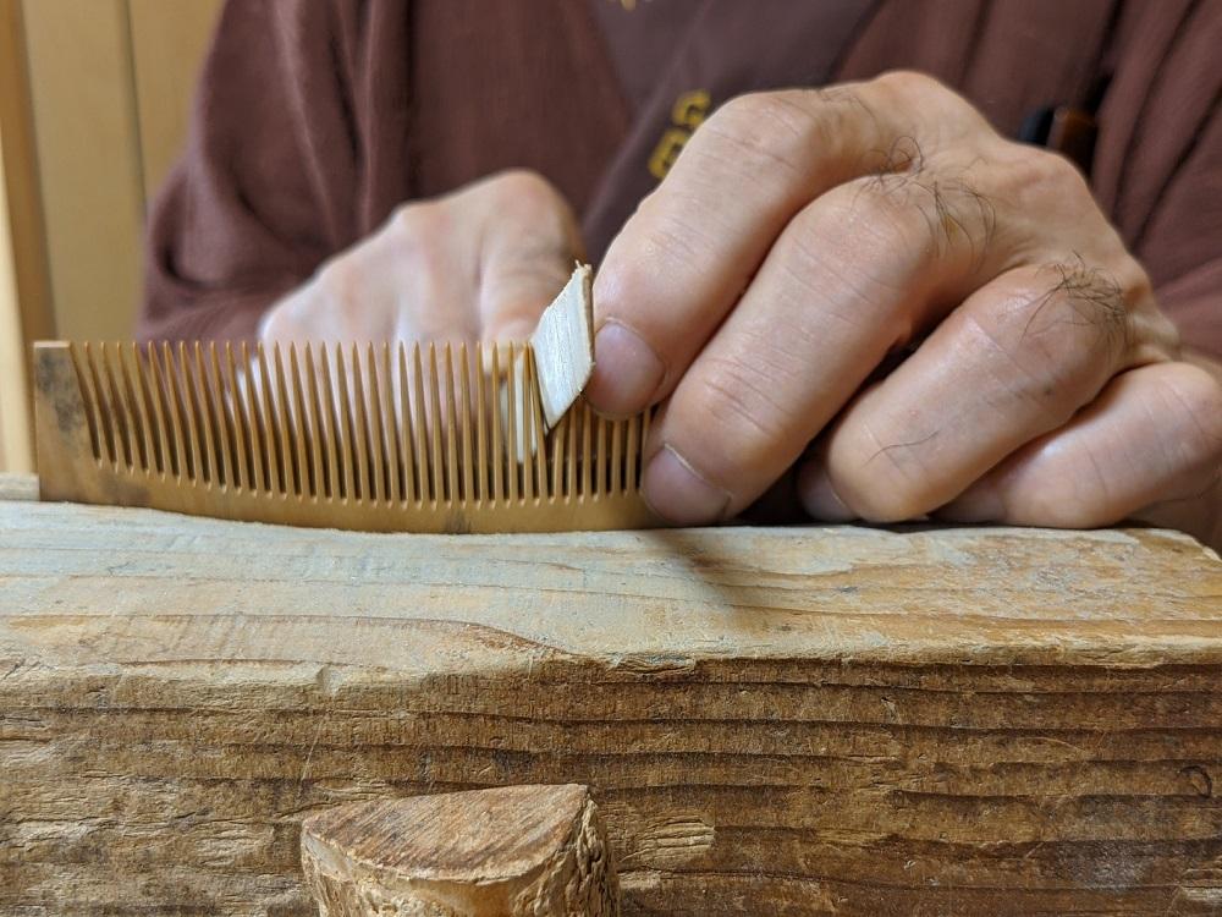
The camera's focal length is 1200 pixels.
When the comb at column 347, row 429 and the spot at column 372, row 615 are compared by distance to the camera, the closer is the spot at column 372, row 615.
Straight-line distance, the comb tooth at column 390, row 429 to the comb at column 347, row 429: 7 millimeters.
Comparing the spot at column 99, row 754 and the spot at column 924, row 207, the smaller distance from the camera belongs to the spot at column 99, row 754.
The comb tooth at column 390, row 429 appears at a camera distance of 192 millimeters.
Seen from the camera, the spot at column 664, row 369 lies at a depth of 183 millimeters.
